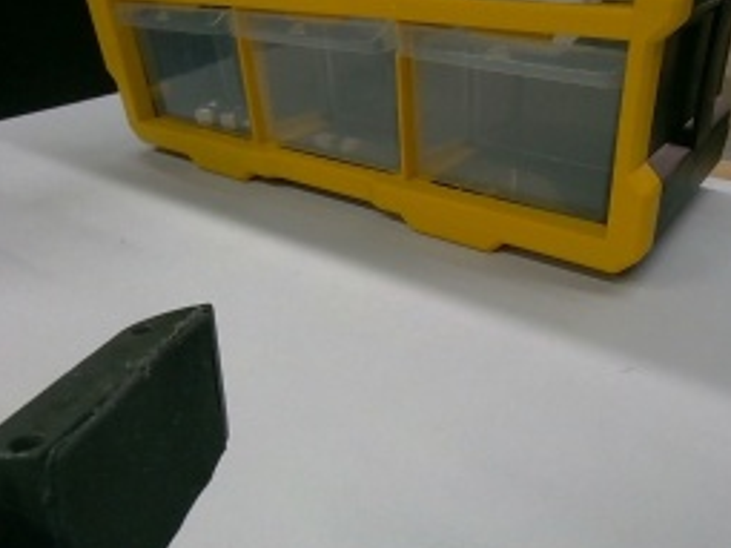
| closer: the point at (x=290, y=437) or the point at (x=600, y=274) | the point at (x=290, y=437) |
| greater camera distance (the point at (x=316, y=259), the point at (x=629, y=405)) | the point at (x=316, y=259) |
| the cabinet near (x=419, y=76) camera depth | 12.3 in |
| the cabinet near (x=419, y=76) ↔ the point at (x=156, y=374) distance | 10.4 in |
| depth reading for the point at (x=434, y=397) | 8.9 in |
| the point at (x=156, y=374) vs the point at (x=359, y=517) nearer camera | the point at (x=156, y=374) |
